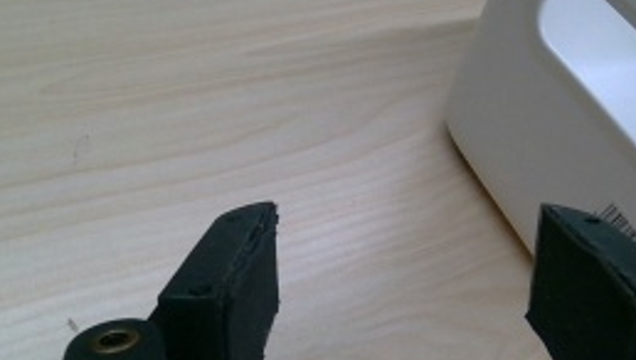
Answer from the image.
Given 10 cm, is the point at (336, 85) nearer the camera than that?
no
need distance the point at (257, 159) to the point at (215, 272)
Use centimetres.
Close to 17.4 cm.
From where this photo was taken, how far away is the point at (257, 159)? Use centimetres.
I'd say 25.1 cm.
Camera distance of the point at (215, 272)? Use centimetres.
That's 7.9 cm.
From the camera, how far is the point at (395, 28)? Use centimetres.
I'd say 33.1 cm.
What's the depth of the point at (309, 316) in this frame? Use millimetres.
Roughly 206 mm from the viewpoint.
